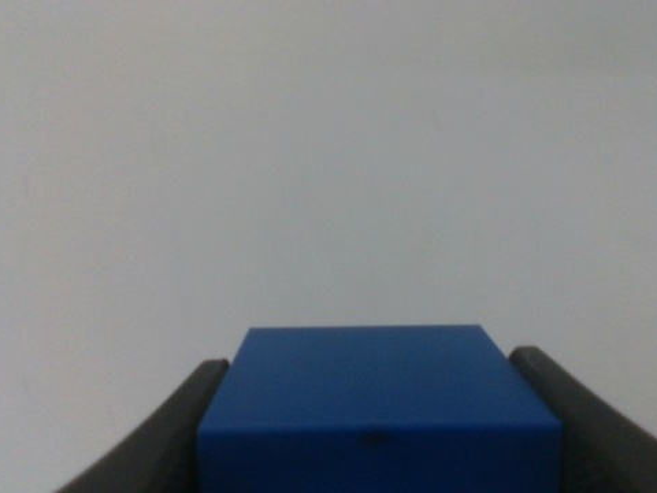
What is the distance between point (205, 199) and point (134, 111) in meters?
0.043

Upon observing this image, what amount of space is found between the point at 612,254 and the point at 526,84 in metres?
0.081

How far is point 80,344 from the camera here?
0.856ft

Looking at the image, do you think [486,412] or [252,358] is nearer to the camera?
[486,412]

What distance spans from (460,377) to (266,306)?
0.508 ft

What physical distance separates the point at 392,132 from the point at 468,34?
50mm

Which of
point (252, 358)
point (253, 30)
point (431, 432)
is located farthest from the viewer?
point (253, 30)

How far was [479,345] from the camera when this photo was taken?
13.4 centimetres

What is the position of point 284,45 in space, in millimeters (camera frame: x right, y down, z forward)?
(-18, -79, 247)

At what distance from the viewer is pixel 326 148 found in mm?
253

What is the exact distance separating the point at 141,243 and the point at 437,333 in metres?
0.151

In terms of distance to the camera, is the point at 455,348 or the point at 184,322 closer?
the point at 455,348

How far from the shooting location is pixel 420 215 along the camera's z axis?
25.7 cm

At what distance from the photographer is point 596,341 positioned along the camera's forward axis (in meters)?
0.264

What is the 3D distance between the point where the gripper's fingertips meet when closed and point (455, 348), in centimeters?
2.5

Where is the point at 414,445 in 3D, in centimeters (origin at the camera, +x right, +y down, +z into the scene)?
(1.3, 3.0, 9.4)

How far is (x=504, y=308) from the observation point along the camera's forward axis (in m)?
0.263

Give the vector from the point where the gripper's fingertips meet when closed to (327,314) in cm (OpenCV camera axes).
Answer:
(-0.9, -0.3, 14.2)

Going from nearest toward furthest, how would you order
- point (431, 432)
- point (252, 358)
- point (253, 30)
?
point (431, 432), point (252, 358), point (253, 30)

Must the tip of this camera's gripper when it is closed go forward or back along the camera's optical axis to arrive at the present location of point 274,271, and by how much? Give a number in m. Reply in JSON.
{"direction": "forward", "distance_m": 0.140}

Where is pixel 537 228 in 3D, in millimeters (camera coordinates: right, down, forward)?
(88, -8, 259)

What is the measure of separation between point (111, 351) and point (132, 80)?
0.361 feet

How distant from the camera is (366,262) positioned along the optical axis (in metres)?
0.259

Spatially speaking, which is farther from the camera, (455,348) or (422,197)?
(422,197)

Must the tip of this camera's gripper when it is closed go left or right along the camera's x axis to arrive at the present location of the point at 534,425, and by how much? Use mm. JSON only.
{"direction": "right", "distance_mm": 22}

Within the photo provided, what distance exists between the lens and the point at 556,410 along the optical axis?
93mm

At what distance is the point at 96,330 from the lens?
10.25 inches
